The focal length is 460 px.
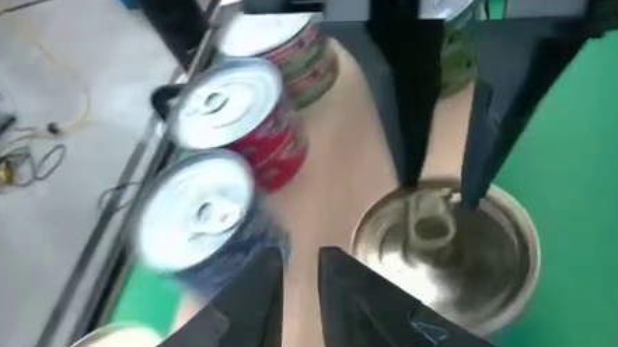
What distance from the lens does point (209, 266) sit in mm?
245

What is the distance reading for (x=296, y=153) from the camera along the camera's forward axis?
13.20 inches

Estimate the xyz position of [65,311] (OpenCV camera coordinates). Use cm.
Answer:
(-95.1, 53.8, 165.4)

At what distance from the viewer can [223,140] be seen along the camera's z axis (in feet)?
0.971

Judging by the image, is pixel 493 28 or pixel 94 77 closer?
pixel 493 28

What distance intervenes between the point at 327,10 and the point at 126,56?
2.732 meters

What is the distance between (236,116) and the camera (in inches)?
12.10

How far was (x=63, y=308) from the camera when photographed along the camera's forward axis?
65.58 inches

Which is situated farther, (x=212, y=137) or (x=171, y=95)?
(x=171, y=95)

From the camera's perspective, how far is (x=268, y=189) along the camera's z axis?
1.100 feet

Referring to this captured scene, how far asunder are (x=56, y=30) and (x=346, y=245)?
3.602 m

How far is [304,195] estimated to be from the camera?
33.0 cm

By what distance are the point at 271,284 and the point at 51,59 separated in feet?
11.306

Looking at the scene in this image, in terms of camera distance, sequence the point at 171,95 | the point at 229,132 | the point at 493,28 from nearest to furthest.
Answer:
1. the point at 493,28
2. the point at 229,132
3. the point at 171,95

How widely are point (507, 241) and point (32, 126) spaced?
2.889 m

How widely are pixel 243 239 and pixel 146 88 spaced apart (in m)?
2.290

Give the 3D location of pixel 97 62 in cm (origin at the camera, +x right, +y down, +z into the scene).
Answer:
(-130.8, -69.0, 268.4)

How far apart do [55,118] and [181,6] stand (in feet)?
5.920

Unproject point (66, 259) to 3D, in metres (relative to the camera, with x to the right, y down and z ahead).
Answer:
(-1.030, 0.365, 1.810)

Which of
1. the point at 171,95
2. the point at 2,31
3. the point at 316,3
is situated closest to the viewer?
the point at 316,3

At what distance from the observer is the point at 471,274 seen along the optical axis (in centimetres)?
21.1

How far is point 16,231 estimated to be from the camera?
79.65 inches
